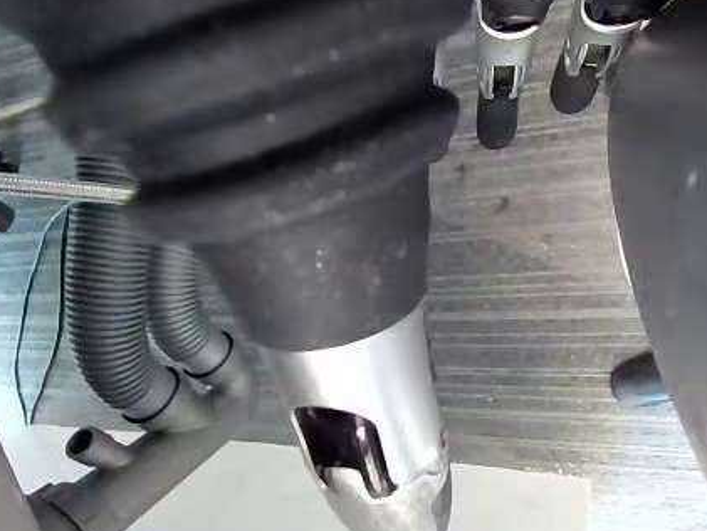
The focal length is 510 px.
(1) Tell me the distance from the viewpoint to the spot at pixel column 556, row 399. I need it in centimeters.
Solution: About 62.8 centimeters from the camera.
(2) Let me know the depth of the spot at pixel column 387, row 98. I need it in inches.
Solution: Estimated at 2.2 inches.
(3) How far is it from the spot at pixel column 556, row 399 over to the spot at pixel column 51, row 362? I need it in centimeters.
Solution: Best guess: 99.3 centimeters.
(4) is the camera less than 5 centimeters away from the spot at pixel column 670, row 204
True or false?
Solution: false
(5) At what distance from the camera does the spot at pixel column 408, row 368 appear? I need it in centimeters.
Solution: Maybe 7.0 centimeters.
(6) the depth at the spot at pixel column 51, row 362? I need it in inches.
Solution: The camera is 42.8 inches from the spot at pixel column 51, row 362.
